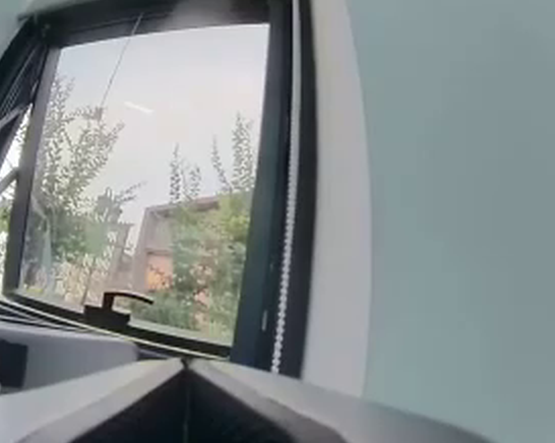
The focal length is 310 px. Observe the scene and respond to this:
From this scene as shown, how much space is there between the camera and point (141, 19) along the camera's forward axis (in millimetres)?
639

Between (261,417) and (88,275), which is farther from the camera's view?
(88,275)

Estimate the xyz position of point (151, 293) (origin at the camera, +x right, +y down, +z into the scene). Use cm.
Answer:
(-25.0, 15.1, 57.9)

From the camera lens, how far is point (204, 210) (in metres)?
0.606

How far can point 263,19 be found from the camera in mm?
641

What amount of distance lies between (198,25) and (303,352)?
0.729m

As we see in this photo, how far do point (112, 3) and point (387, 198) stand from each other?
0.821 metres

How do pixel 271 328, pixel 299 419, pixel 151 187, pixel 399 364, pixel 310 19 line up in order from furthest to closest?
1. pixel 151 187
2. pixel 310 19
3. pixel 271 328
4. pixel 399 364
5. pixel 299 419

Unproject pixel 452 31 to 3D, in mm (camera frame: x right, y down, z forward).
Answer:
(124, -124, 185)

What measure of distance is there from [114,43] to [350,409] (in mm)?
917

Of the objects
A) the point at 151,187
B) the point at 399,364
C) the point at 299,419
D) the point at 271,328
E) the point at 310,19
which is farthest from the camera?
the point at 151,187

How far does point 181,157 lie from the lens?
621 mm

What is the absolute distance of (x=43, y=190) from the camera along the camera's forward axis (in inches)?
24.11

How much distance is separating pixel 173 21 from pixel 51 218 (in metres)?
0.583

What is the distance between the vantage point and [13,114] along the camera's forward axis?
0.578 metres

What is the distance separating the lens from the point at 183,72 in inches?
25.69

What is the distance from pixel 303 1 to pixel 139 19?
422 millimetres

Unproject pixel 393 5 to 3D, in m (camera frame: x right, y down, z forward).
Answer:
(0.088, -0.147, 0.190)

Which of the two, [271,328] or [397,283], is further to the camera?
[271,328]

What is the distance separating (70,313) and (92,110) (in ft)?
1.654

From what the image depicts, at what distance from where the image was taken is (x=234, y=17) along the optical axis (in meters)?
0.643

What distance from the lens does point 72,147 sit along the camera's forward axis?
24.83 inches
